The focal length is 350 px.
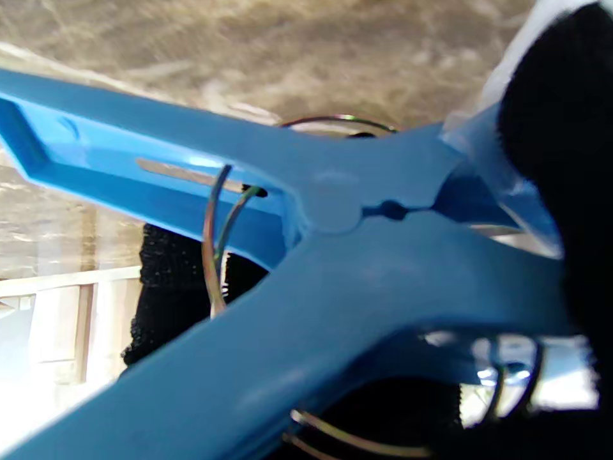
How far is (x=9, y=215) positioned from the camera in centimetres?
24.3

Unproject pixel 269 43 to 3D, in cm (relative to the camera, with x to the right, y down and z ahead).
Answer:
(-1.1, -5.6, 10.6)

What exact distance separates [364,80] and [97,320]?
56.3 cm

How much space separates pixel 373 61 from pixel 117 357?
55.8cm

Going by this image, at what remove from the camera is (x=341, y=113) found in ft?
0.48

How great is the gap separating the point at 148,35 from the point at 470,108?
12.7 centimetres

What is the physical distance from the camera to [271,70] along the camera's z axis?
118mm

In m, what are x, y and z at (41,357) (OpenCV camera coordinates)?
(-0.398, 0.192, 0.546)

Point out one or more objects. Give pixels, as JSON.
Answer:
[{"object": "blue clip", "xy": [287, 256]}]

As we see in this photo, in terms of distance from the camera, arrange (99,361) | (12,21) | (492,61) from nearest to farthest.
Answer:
(12,21), (492,61), (99,361)

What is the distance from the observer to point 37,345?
1.803 ft

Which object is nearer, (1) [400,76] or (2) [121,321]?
(1) [400,76]

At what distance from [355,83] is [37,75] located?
10.2 centimetres

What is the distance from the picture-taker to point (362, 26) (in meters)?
0.10

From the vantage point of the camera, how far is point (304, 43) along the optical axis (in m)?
0.11

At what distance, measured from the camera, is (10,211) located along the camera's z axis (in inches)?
9.21

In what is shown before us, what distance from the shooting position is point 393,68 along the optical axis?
0.12 m

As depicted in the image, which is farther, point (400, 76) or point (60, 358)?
point (60, 358)
